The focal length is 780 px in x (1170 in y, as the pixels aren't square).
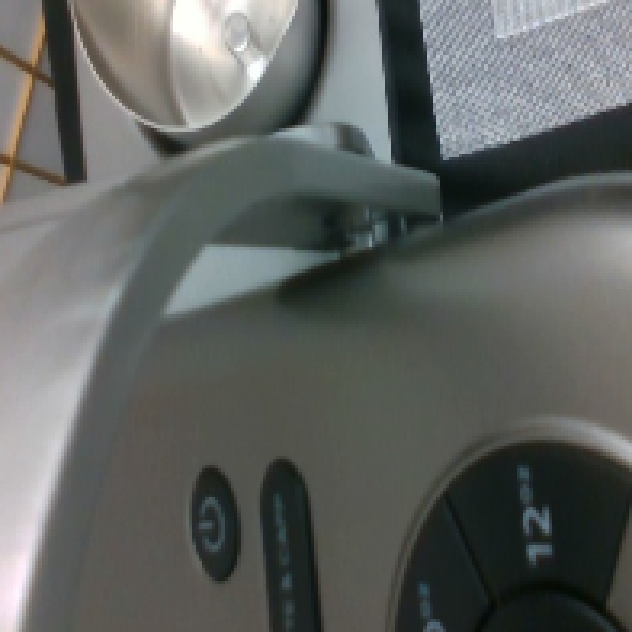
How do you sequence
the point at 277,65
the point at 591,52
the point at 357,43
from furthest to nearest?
the point at 591,52 > the point at 357,43 > the point at 277,65

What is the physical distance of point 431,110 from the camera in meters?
0.467

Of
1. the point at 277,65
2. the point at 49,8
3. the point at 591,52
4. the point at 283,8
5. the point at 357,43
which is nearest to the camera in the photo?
the point at 277,65

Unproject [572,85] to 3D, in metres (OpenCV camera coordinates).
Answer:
(0.148, -0.089, 0.455)

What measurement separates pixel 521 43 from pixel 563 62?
0.025 metres

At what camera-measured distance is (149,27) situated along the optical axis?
0.374m

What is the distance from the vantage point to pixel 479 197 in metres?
0.460

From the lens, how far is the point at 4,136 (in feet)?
2.594

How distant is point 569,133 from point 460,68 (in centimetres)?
6.7

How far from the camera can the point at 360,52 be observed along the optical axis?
0.341 m

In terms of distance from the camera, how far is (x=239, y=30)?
38.4cm

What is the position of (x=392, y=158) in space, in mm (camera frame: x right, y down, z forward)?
(33, -46, 341)

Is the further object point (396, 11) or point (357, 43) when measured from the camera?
point (396, 11)

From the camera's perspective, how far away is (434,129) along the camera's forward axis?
0.466 meters

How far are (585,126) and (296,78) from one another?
200 mm

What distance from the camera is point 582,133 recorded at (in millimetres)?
452

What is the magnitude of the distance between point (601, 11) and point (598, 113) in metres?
0.040

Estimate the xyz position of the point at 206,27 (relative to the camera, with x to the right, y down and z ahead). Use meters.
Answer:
(-0.054, -0.095, 0.390)

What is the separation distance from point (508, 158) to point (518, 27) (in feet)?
0.172

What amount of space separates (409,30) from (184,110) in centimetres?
15.2

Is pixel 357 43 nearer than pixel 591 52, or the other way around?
pixel 357 43

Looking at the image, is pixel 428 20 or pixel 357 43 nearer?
pixel 357 43

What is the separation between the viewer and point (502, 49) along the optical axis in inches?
18.21
